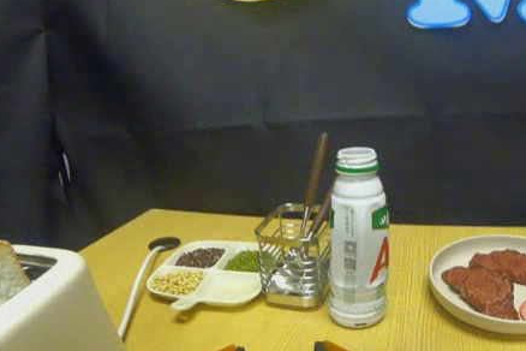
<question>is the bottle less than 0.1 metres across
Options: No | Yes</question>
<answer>Yes</answer>
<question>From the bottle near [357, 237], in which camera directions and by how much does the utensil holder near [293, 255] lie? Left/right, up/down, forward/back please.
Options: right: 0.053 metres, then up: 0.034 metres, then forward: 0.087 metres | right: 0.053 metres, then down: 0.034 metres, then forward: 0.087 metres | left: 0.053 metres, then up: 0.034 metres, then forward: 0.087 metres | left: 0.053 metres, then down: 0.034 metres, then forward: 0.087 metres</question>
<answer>left: 0.053 metres, then down: 0.034 metres, then forward: 0.087 metres</answer>
